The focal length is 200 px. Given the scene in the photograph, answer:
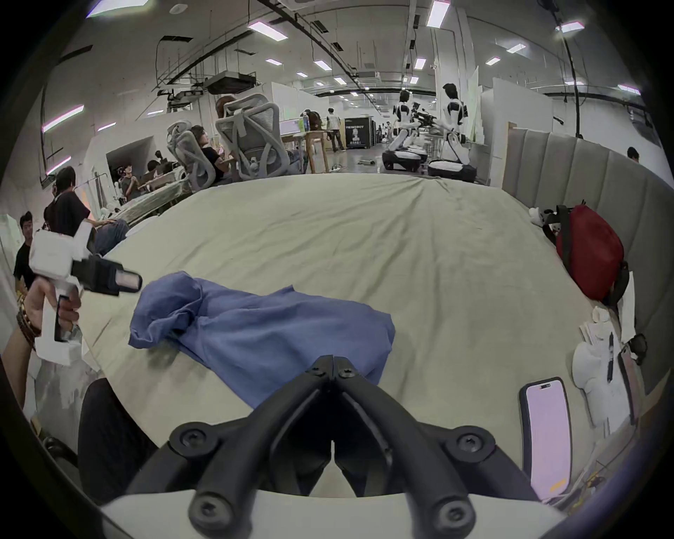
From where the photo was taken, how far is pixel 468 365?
182 millimetres

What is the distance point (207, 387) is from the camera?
0.571 ft

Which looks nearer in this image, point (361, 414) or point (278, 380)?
point (361, 414)

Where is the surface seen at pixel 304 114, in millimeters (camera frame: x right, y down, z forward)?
(-342, -1597, 1642)

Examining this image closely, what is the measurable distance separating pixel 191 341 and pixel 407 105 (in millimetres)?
4016

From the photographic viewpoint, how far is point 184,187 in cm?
169.3

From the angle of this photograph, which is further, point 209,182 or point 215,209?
point 209,182

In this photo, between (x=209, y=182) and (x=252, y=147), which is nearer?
(x=252, y=147)

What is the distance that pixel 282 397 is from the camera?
2.68 inches

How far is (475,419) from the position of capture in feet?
0.434

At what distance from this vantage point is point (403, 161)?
3116 mm

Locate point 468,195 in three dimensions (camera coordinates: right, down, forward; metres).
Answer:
(0.521, -0.293, 0.649)

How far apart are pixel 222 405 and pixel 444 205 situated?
27.81 inches

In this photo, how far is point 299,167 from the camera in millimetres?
1582

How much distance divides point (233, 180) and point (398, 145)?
9.808 feet

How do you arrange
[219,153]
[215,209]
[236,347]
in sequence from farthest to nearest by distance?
[219,153] → [215,209] → [236,347]

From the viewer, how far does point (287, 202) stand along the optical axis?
64.1 cm

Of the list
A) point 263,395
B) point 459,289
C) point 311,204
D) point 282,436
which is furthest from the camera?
point 311,204

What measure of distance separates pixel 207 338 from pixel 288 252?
228 mm

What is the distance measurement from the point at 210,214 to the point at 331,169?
3222mm

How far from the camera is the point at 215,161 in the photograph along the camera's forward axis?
1.423m

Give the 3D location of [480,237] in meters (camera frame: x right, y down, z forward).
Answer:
(0.342, -0.076, 0.395)

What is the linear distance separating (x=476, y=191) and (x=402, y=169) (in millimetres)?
2998
